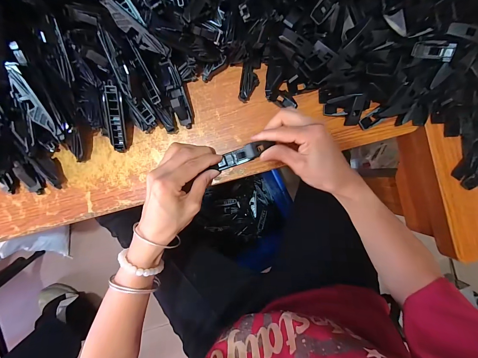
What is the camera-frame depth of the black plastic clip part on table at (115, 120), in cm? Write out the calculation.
Edges: (109, 79), (120, 152)
Physical size parallel to the image plane ≈ 8.8 cm
Size in pixels = √((120 − 109)² + (152 − 79)²) = 74 px
Focal length ≈ 240 px
Depth = focal length × physical size / size in pixels = 240 × 8.8 / 74 = 28.5 cm
